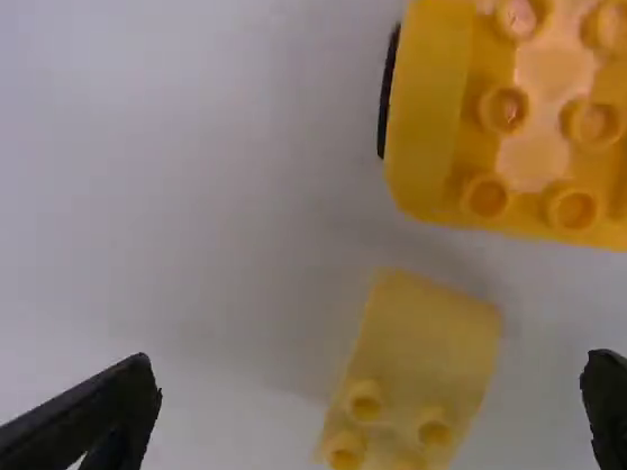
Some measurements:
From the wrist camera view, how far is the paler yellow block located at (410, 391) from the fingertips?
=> The gap between the jaw tips and the paler yellow block located at (410, 391) is about 1.3cm.
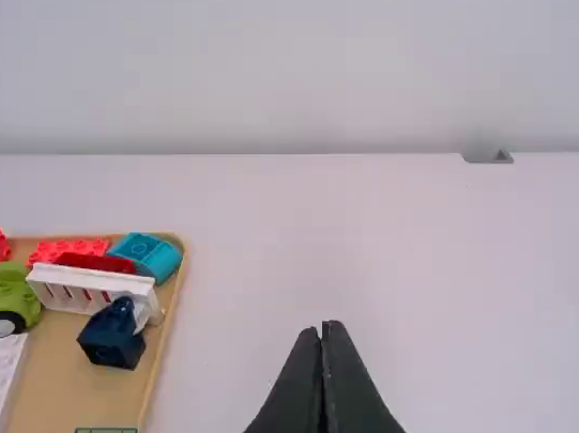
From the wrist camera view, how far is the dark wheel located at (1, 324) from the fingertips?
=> The gap between the jaw tips and the dark wheel located at (1, 324) is about 31.4cm.
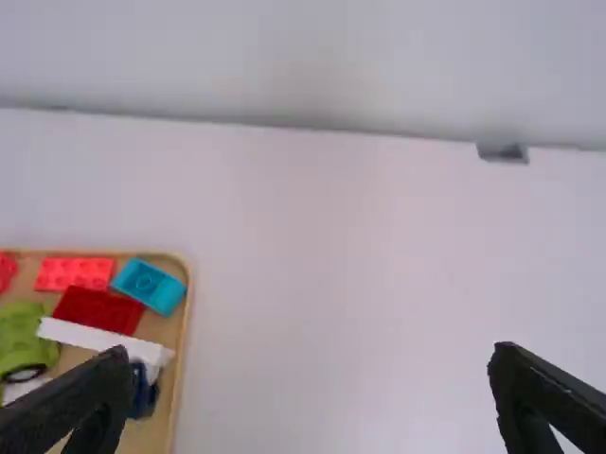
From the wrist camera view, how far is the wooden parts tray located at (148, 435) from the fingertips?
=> The gap between the jaw tips and the wooden parts tray located at (148, 435) is about 26.6cm.
